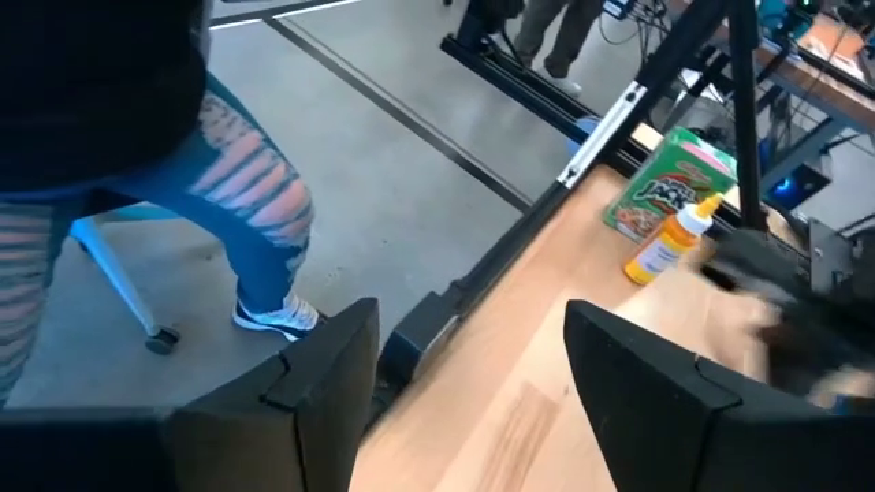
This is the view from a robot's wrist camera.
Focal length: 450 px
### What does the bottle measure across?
Looks like 0.034 m.

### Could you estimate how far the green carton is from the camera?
Looks like 0.441 m.

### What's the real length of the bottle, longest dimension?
It's 0.115 m long.

